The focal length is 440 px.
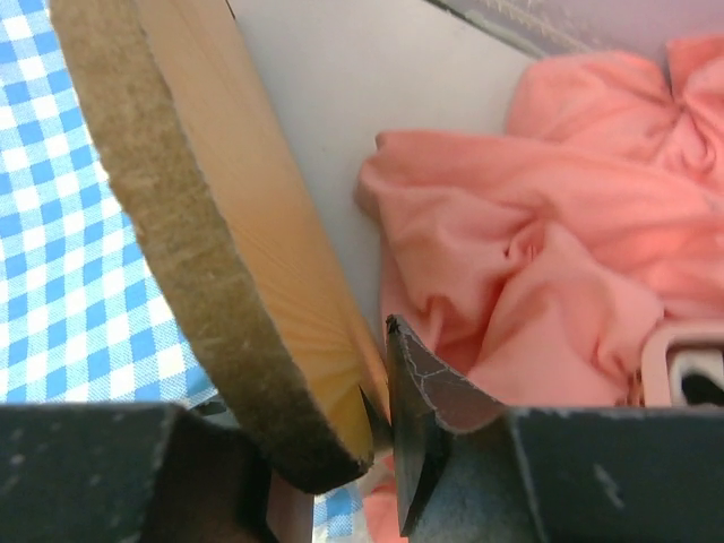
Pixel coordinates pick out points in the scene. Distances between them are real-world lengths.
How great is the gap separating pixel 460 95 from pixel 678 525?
290mm

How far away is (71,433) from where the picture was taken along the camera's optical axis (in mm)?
32

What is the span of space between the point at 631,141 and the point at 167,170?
27.7 centimetres

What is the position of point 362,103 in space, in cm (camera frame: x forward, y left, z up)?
(28.5, 0.0, 10.9)

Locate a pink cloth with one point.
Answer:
(543, 227)

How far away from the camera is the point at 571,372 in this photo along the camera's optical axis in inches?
8.62

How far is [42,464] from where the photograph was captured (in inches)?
1.20

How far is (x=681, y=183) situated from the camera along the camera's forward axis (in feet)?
0.77

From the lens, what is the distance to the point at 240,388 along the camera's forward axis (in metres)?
0.06

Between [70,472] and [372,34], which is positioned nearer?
[70,472]

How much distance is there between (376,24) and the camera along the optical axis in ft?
0.97

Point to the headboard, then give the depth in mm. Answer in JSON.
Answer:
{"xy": [227, 227], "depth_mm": 54}

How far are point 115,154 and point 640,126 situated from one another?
11.52 inches

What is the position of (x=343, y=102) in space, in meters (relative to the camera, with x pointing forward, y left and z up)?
(0.285, 0.012, 0.110)

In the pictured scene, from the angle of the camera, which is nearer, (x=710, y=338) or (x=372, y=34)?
(x=710, y=338)

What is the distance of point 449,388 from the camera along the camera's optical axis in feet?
0.27

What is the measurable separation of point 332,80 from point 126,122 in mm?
259

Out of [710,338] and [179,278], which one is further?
[710,338]

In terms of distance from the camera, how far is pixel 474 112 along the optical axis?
0.28 m
